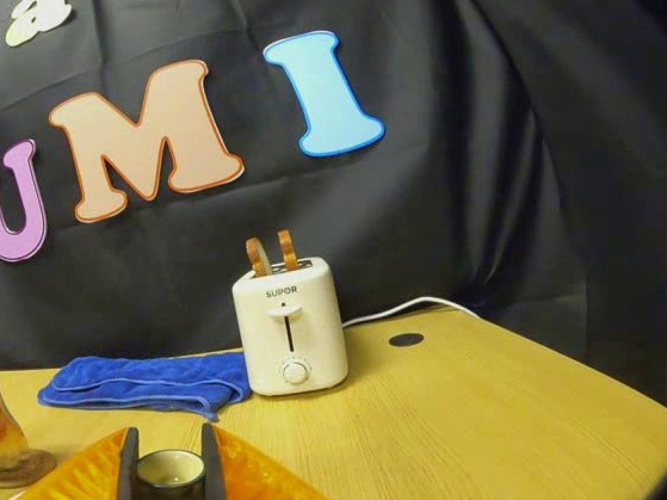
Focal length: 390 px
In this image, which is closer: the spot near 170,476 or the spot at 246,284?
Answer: the spot near 170,476
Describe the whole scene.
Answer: A cream toaster with two slices of bread sticking out stands on a light wooden table, next to a folded blue cloth. Behind it hangs a black fabric backdrop with large colourful letters on it. The orange and black gripper shows at the bottom of the picture.
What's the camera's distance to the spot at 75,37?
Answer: roughly 696mm
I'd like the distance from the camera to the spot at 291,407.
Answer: roughly 406mm
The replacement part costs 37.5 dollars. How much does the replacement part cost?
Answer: The replacement part costs 37.5 dollars.
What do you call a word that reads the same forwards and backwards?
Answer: A palindrome
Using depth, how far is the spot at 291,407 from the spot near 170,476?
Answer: roughly 328mm
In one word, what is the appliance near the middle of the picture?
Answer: Toaster
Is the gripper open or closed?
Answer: Open, with its jaws apart
